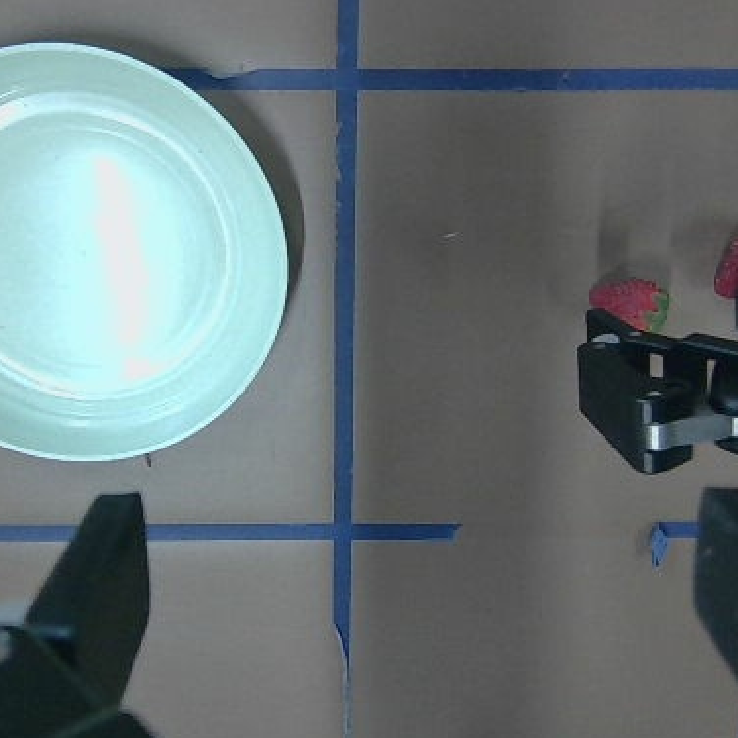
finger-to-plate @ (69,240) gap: 12.6 inches.
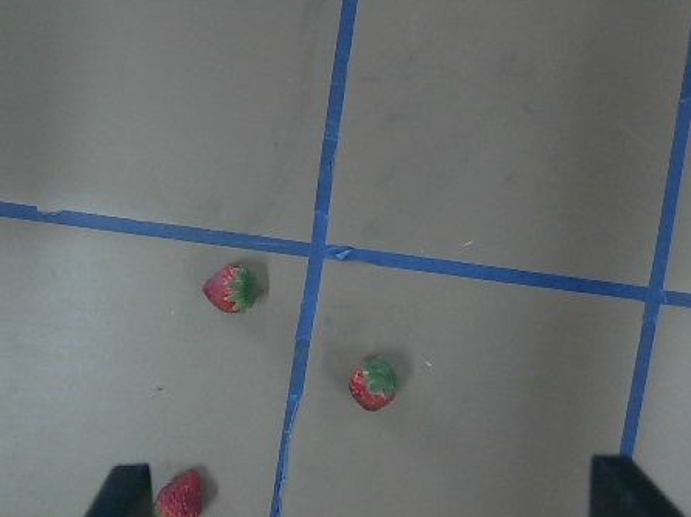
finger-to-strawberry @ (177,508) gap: 14.1 inches.
